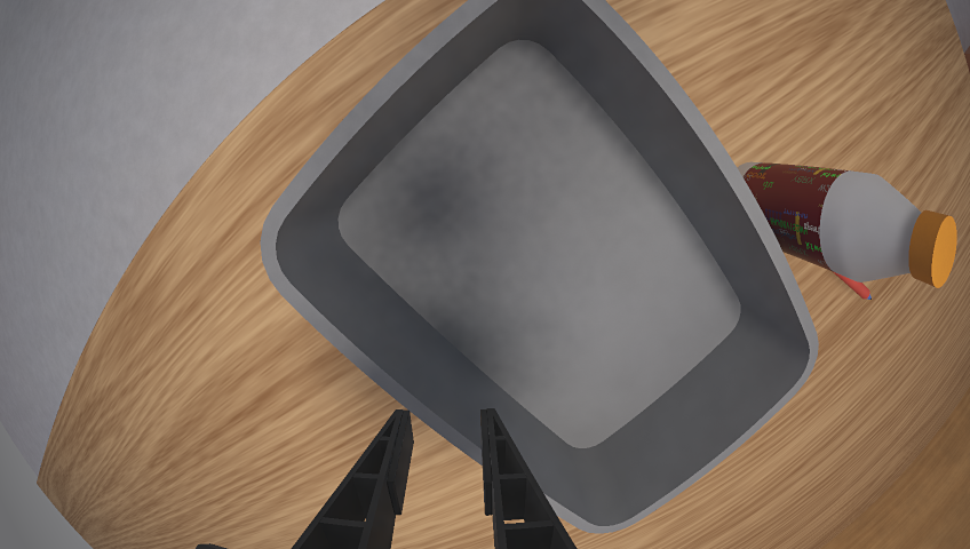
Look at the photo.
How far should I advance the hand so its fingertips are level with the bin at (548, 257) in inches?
Approx. 4.6 inches
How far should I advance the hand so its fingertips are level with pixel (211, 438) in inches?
Approx. 5.2 inches
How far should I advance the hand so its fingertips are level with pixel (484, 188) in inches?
Approx. 4.7 inches
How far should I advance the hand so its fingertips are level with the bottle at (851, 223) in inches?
Approx. 0.3 inches
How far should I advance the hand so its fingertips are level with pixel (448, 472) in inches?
Approx. 4.9 inches
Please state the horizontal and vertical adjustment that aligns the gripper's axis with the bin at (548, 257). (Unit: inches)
Right by 2.2 inches; up by 1.1 inches
